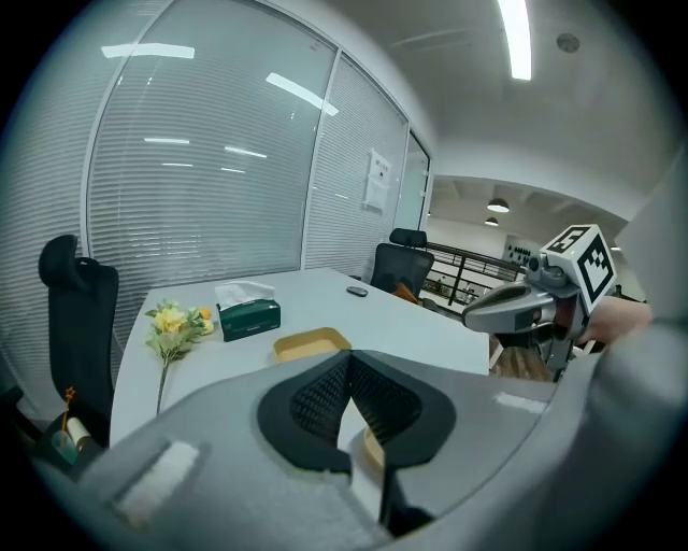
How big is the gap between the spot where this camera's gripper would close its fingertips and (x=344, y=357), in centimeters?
1.5

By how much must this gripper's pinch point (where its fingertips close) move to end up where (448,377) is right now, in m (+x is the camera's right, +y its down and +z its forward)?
(0.037, -0.007, -0.053)

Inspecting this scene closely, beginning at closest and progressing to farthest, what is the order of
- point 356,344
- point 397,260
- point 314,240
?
point 356,344 < point 314,240 < point 397,260

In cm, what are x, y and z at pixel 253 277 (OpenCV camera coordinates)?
(-46.8, 2.8, 75.7)

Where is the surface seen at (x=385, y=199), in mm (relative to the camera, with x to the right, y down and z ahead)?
(367, -669, 1419)

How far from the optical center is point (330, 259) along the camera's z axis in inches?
45.43

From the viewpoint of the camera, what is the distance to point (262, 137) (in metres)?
0.593

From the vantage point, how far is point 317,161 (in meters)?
0.844

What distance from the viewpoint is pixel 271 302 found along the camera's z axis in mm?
416

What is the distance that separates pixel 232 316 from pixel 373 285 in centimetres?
117.1

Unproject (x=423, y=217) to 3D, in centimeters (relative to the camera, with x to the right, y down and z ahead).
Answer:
(117.4, -81.7, 227.9)

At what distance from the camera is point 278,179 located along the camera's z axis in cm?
73.0

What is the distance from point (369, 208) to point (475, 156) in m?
2.111

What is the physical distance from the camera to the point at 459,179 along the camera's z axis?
6.559ft

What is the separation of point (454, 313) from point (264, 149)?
2.949m

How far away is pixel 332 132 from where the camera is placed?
32.97 inches

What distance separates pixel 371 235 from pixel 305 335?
1199 millimetres

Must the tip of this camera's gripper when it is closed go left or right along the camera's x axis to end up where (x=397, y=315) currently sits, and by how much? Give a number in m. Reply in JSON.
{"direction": "right", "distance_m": 0.189}

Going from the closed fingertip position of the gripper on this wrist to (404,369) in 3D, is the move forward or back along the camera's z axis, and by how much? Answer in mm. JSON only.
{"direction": "back", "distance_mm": 39}

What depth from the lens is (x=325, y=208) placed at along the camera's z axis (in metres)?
0.991

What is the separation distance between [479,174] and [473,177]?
102 mm

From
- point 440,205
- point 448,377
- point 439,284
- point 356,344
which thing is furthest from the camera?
point 440,205

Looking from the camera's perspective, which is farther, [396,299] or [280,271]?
[280,271]

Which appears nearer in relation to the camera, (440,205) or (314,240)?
(314,240)

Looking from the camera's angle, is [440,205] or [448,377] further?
[440,205]

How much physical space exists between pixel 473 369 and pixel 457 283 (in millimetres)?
2404

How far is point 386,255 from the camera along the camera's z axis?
1398 millimetres
